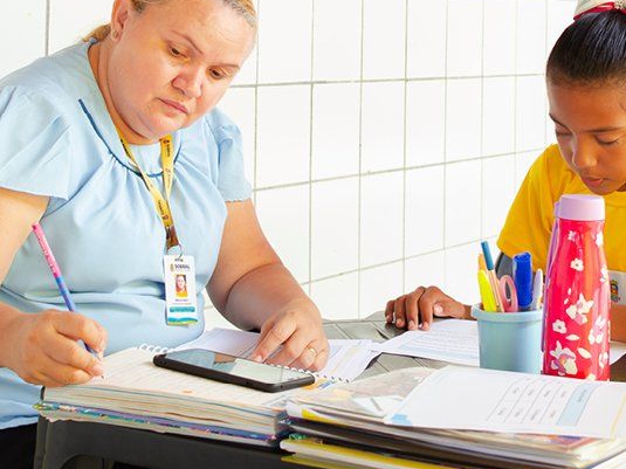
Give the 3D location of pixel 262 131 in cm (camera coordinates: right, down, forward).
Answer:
(-12, -25, 280)

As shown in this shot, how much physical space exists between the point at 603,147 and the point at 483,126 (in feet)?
5.75

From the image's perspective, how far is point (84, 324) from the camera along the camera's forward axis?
4.11 ft

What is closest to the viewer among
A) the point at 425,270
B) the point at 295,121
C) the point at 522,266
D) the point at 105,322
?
the point at 522,266

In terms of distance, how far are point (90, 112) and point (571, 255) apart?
79 cm

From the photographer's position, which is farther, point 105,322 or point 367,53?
point 367,53

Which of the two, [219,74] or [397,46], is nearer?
[219,74]

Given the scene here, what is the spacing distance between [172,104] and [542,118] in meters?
2.47

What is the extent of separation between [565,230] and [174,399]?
0.50m

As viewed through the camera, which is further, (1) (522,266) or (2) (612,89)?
(2) (612,89)

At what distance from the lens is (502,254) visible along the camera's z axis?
7.32ft

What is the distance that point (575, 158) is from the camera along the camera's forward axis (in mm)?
1951

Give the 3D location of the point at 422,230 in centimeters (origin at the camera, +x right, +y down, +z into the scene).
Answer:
(33, -1, 344)

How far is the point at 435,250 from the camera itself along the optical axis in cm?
352

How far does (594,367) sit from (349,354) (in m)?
0.39

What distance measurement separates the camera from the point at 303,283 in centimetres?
299

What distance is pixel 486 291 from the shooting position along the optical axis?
57.2 inches

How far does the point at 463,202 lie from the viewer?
3.62 metres

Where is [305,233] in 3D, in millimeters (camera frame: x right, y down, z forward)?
(-18, -3, 2972)

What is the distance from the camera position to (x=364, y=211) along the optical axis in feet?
10.5

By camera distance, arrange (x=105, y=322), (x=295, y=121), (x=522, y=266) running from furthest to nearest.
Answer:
(x=295, y=121), (x=105, y=322), (x=522, y=266)

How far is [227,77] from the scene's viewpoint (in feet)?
5.98

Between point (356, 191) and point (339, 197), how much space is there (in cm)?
8
